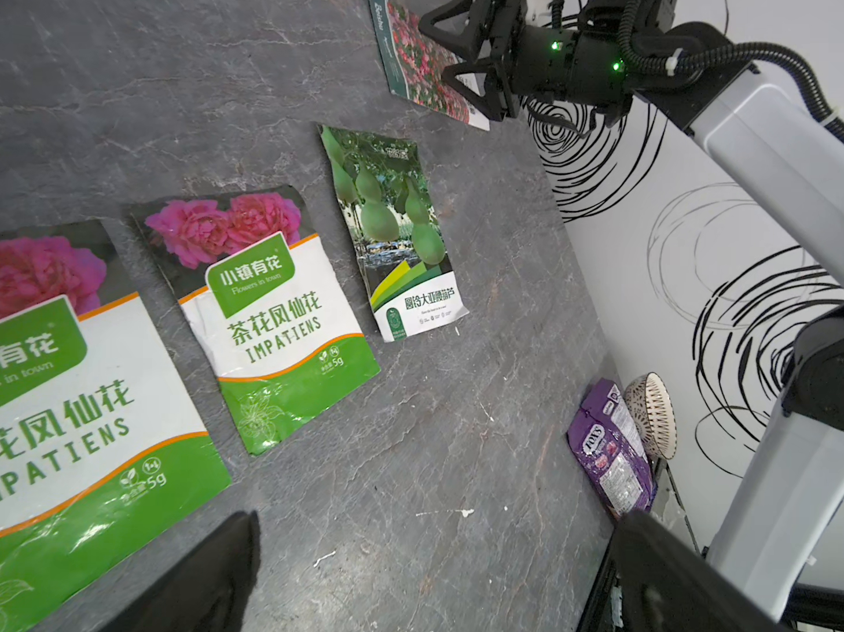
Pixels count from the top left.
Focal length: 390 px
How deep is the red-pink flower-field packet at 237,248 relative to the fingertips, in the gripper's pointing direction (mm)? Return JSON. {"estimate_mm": 171}
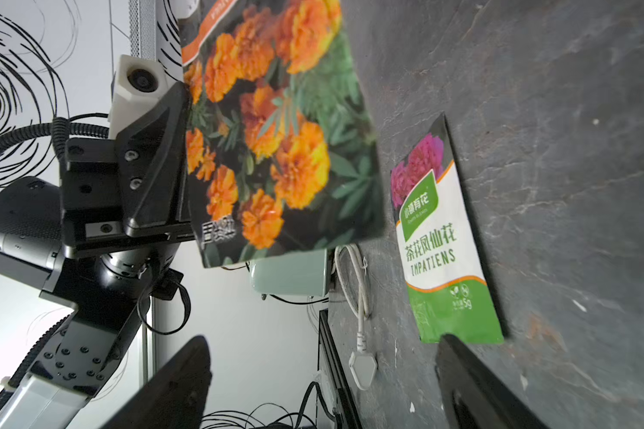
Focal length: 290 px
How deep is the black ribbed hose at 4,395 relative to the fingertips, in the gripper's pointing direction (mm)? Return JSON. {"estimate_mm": 81}
